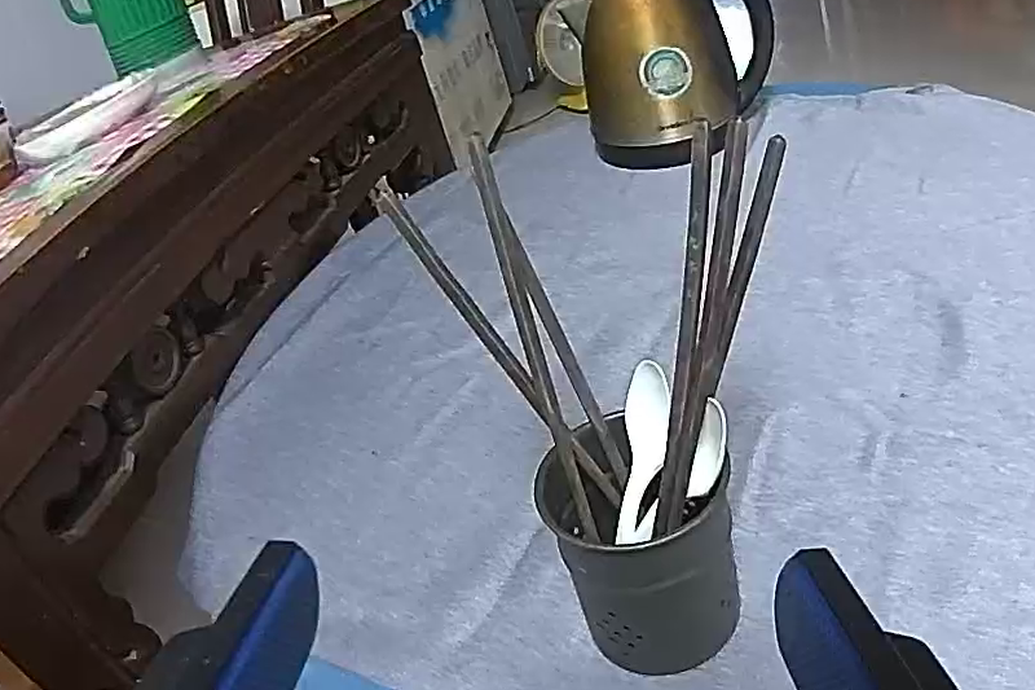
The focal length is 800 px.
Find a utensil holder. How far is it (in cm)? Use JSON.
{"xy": [659, 606], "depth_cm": 31.2}
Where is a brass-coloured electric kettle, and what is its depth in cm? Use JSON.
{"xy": [659, 69], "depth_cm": 73.8}
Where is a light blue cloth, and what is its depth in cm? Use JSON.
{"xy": [1012, 378], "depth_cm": 43.1}
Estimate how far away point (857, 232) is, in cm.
60.4
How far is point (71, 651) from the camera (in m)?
0.476
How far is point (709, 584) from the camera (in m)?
0.314
